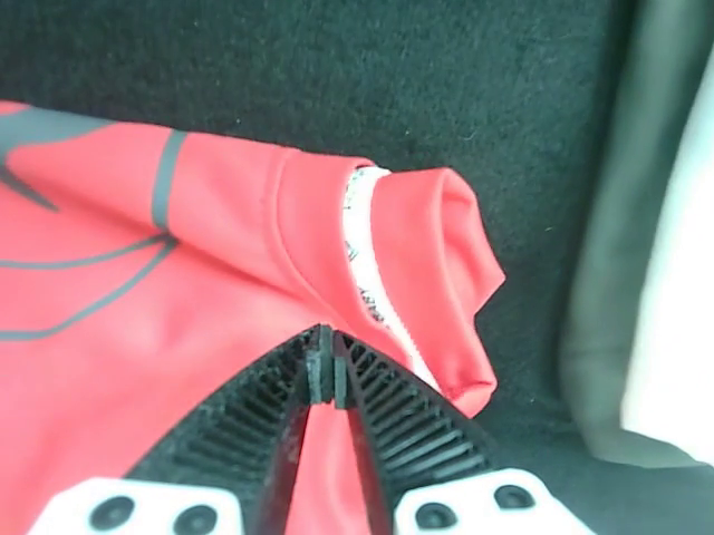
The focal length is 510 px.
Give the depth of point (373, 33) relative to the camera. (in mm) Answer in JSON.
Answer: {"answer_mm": 156}
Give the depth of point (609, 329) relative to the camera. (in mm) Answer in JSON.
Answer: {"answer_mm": 152}
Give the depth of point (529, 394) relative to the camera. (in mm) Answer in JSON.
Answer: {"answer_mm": 171}
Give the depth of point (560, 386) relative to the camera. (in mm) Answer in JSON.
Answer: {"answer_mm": 171}
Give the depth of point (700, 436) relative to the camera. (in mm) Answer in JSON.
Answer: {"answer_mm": 129}
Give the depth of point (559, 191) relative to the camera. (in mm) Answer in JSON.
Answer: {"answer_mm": 164}
